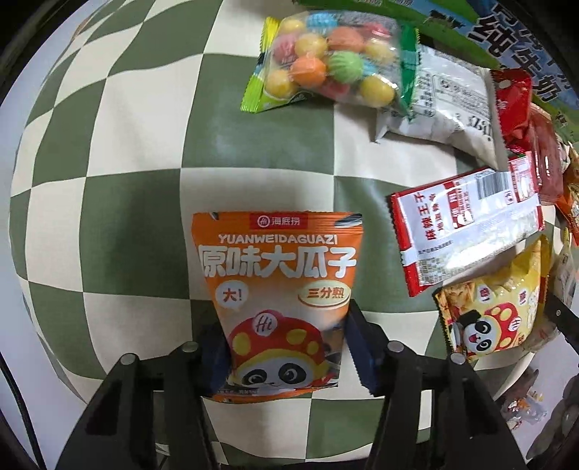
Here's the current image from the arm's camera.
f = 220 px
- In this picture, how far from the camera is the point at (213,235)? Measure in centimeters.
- The point at (213,235) has a depth from the camera of 7.9cm.
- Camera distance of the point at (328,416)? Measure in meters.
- The range from the camera to the point at (328,416) is 0.132m.
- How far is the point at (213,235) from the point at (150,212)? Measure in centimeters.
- The point at (213,235) and the point at (150,212) are 6.4cm apart.
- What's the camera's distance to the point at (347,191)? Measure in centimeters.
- Seen from the camera, the point at (347,191) lies at a depth of 12.0cm.
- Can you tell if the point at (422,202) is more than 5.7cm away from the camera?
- Yes.
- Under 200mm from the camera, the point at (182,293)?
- Yes.
